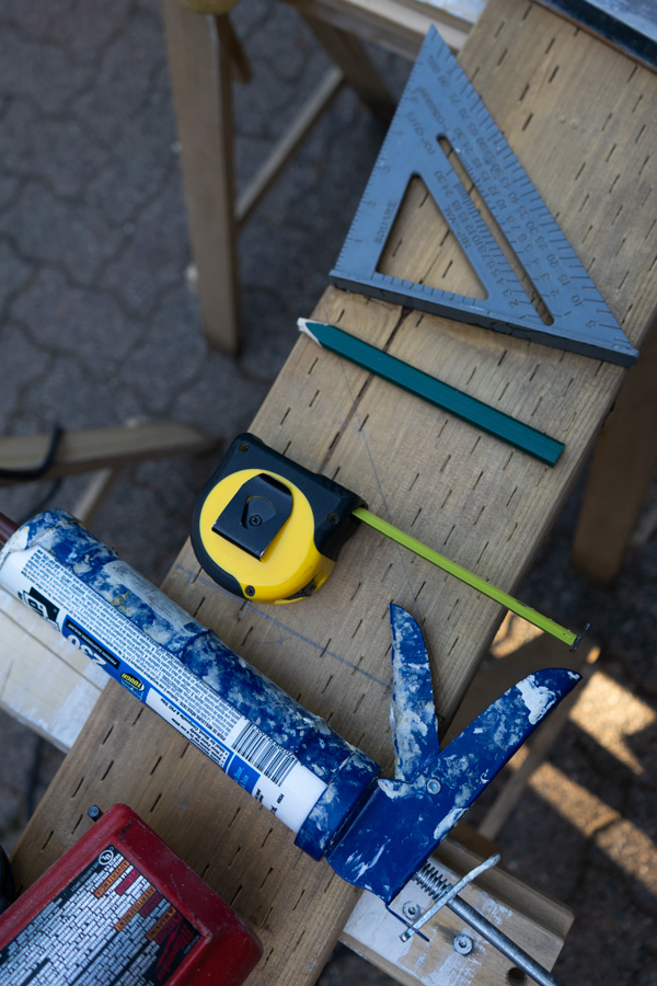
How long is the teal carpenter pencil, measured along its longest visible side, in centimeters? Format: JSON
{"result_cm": 17.3}
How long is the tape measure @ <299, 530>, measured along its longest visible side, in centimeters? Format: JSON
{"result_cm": 22.6}
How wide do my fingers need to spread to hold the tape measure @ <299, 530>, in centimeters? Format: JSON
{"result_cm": 7.4}
